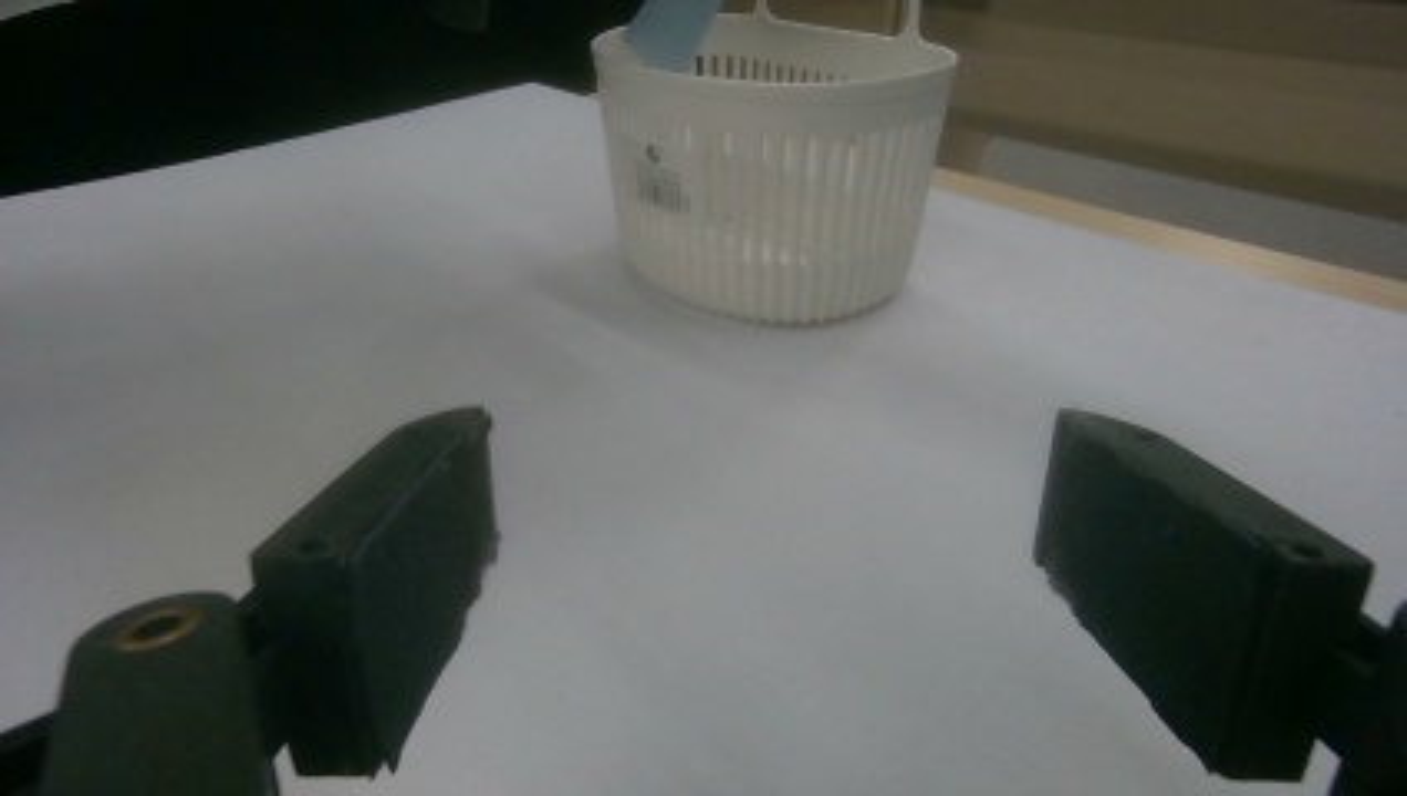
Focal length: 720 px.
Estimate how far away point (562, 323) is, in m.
0.320
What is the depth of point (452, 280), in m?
0.350
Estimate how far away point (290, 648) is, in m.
0.063
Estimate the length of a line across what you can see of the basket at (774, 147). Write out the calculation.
Real size ~ 13.6 cm
Edges: (615, 186), (937, 140)
Size in pixels = sqrt((937 - 615)**2 + (186 - 140)**2) = 325 px
